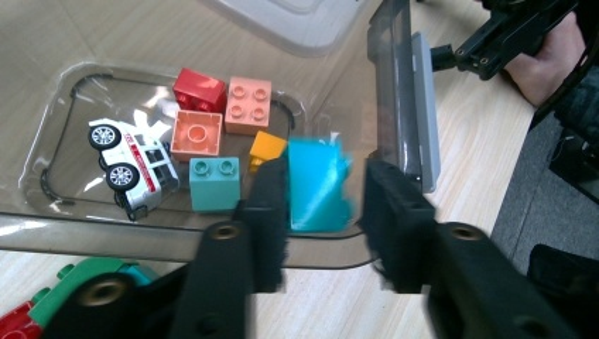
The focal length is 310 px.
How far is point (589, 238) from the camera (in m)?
1.069
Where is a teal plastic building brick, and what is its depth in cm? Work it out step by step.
Pixel: (215, 187)
Edge pixels: (214, 158), (214, 211)
Size in the image = 211 - 158 = 53 px
True size ≈ 3.6 cm
Depth = focal length × true size / size in the image = 310 × 3.6 / 53 = 21.1 cm
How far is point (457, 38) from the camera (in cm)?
32.6
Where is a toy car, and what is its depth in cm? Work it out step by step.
Pixel: (141, 178)
Edge pixels: (119, 122), (155, 206)
Size in the image = √((155 - 119)² + (206 - 122)²) = 91 px
True size ≈ 5.7 cm
Depth = focal length × true size / size in the image = 310 × 5.7 / 91 = 19.4 cm
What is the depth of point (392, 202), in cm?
8.0
